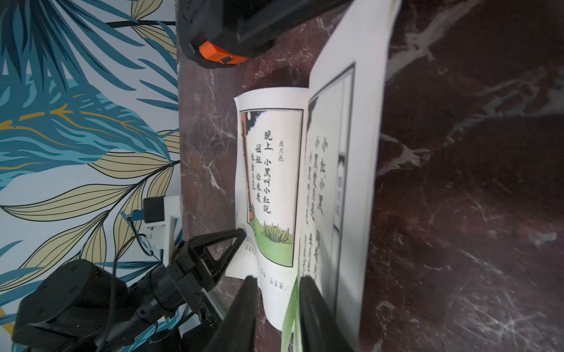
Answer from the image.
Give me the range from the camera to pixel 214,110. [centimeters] Its depth is about 39 cm.
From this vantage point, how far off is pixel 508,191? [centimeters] About 11 cm from the camera.
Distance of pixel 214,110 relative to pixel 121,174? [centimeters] Straight line: 36 cm.
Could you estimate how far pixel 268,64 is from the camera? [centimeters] Maybe 26 cm.
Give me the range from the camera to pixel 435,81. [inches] 5 in.
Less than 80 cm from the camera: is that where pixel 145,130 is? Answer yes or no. yes
